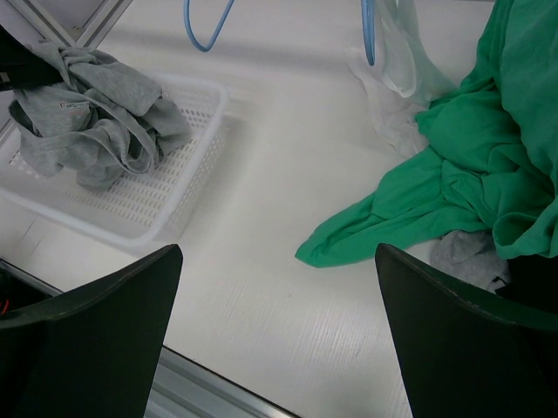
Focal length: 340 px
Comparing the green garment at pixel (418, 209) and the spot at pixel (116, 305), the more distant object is the green garment at pixel (418, 209).
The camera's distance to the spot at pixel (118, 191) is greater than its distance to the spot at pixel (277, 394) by 0.179 m.
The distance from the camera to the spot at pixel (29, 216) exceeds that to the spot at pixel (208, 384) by 0.187 m.
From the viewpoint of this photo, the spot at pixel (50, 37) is 0.692 m away.
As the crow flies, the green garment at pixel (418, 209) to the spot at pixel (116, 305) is 0.398 m.
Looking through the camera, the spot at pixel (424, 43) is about 0.571 m away.
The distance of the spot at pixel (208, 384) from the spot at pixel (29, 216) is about 0.461 m.
